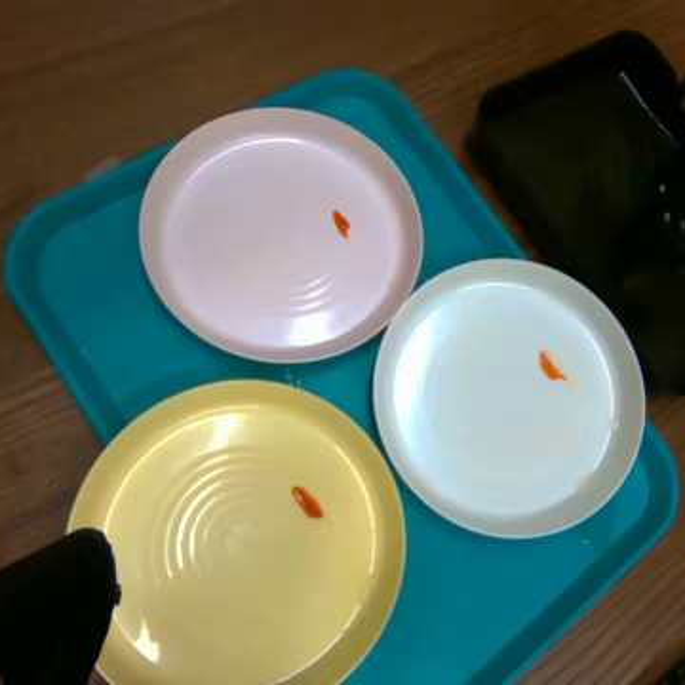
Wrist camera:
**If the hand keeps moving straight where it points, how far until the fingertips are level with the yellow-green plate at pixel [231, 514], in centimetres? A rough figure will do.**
approximately 21 cm

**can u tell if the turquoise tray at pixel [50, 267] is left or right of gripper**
left

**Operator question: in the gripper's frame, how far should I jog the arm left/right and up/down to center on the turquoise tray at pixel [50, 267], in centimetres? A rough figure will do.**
left 23 cm, then down 6 cm

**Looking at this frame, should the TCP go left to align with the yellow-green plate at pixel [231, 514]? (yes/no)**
yes

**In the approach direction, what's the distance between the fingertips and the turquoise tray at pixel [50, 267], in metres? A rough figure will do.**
approximately 0.30 m

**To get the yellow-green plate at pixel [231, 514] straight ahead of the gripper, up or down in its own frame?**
down

